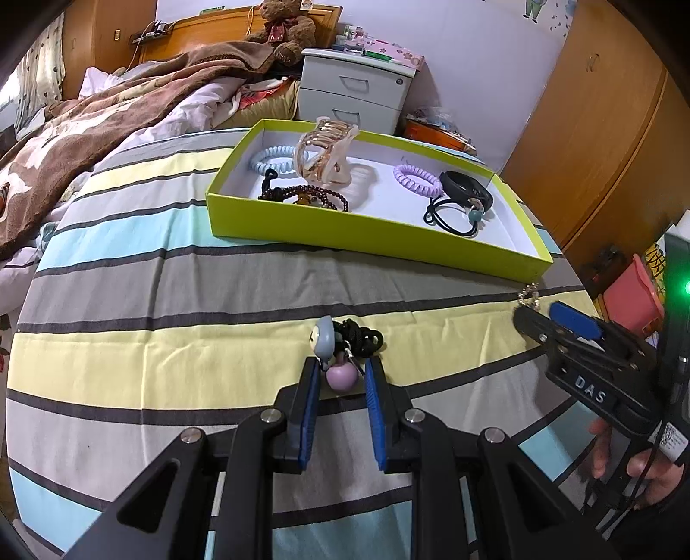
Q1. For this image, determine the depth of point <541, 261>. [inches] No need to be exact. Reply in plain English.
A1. From the lens, point <541, 261> is about 7 inches away.

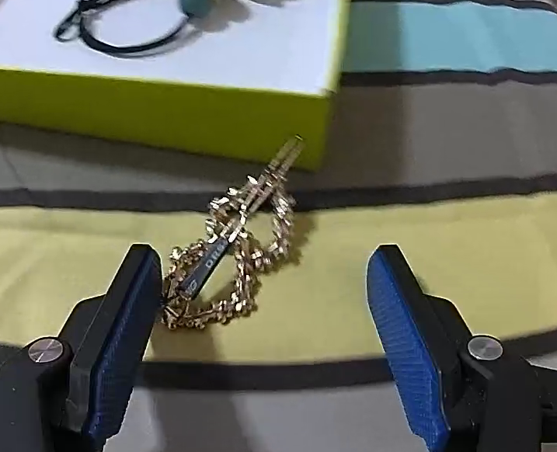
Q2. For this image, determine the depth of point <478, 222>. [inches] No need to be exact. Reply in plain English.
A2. From the lens, point <478, 222> is about 5 inches away.

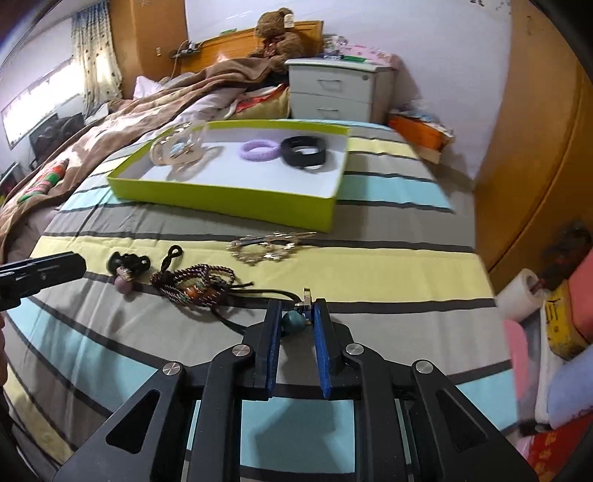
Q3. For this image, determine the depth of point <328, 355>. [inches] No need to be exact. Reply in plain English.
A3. From the lens, point <328, 355> is about 3 inches away.

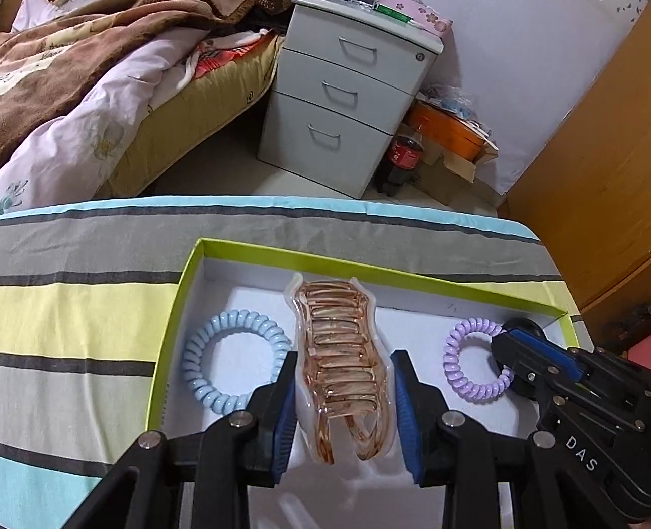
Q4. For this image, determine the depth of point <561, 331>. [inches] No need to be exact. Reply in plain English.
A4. From the lens, point <561, 331> is about 8 inches away.

